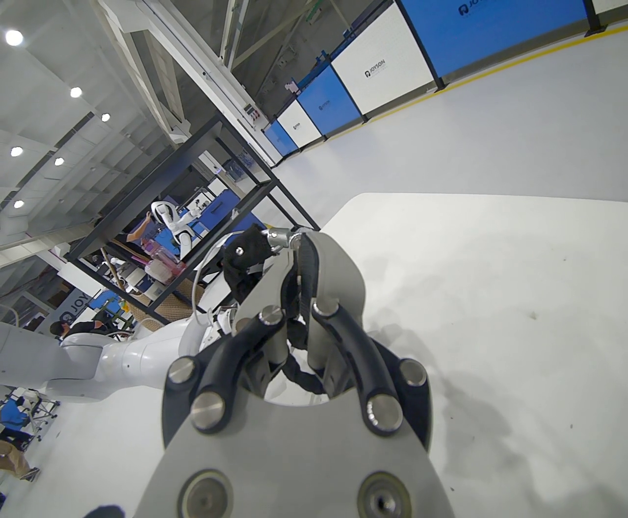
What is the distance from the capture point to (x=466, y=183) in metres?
1.58

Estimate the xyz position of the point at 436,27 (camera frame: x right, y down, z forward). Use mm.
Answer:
(1635, -2771, 2633)

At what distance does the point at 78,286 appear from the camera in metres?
4.67

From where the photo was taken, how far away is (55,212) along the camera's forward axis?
17.092ft

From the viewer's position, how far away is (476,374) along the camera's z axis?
9.14 inches

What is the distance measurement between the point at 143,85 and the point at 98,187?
2.84 m

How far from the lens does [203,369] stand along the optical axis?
7.3cm

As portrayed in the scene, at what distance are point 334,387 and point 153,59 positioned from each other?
676.7 cm

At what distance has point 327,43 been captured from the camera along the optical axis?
15.248 feet

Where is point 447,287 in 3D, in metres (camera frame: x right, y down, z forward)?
(0.202, 0.053, 0.324)

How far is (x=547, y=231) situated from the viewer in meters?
0.28

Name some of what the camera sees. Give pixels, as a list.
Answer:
- key (295, 241)

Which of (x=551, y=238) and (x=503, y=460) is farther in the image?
(x=551, y=238)

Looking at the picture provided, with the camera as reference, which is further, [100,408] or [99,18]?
[99,18]

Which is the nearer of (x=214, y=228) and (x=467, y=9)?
(x=214, y=228)

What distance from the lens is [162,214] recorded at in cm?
287.7

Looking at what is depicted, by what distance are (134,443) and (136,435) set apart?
0.07 m

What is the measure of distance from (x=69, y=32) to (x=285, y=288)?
17.522 feet
